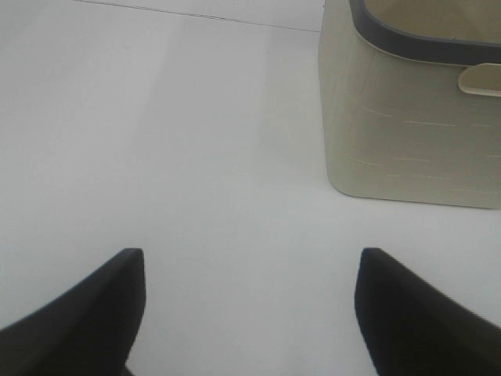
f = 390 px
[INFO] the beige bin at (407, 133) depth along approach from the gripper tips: 24.8 centimeters
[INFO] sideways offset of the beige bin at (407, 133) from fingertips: 14.9 centimeters to the right
